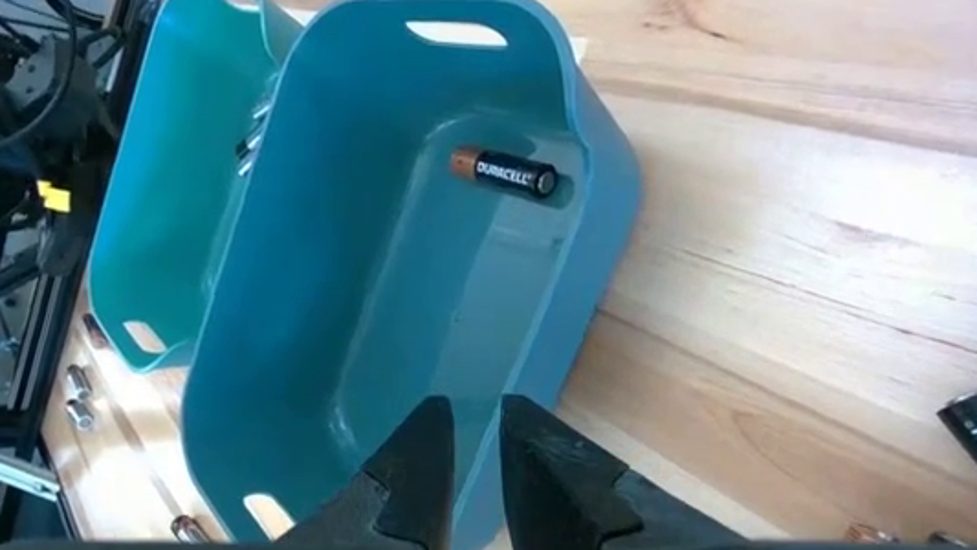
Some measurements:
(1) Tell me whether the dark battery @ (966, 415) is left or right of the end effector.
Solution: right
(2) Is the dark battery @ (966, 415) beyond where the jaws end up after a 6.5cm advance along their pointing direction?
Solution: no
